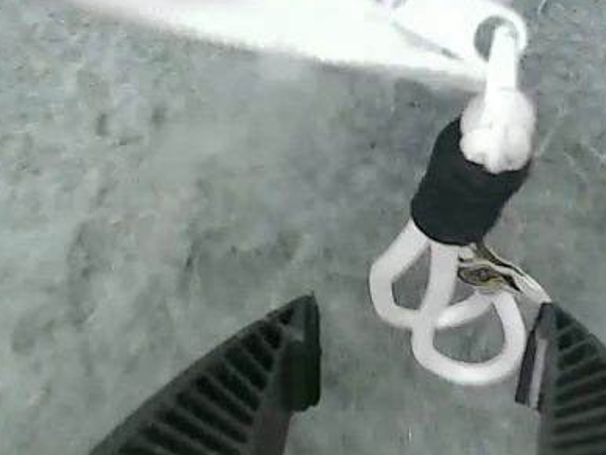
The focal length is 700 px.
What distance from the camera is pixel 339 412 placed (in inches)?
9.51

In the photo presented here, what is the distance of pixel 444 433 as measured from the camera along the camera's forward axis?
0.235 m

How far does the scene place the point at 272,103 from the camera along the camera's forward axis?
11.96 inches

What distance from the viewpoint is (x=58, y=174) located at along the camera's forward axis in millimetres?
299

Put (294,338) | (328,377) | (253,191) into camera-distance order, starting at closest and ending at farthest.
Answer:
1. (294,338)
2. (328,377)
3. (253,191)

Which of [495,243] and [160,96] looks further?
[160,96]

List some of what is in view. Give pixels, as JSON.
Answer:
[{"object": "white pull cord", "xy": [452, 327]}, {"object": "slider", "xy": [491, 36]}, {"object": "black bead", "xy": [464, 186]}]

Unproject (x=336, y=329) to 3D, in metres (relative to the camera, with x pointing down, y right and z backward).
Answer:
(0.036, 0.012, -0.253)

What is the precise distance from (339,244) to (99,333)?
0.092 meters

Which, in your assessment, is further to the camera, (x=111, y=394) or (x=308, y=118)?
(x=308, y=118)

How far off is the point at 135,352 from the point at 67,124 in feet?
0.353

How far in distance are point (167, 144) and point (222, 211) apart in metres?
0.041

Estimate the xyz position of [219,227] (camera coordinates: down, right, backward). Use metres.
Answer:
(0.000, -0.032, -0.279)

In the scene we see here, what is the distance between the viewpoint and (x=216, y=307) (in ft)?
0.861

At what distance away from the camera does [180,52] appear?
0.318 metres

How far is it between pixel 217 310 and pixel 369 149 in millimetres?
89

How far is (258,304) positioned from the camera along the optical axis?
0.260m

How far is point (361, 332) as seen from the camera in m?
0.251
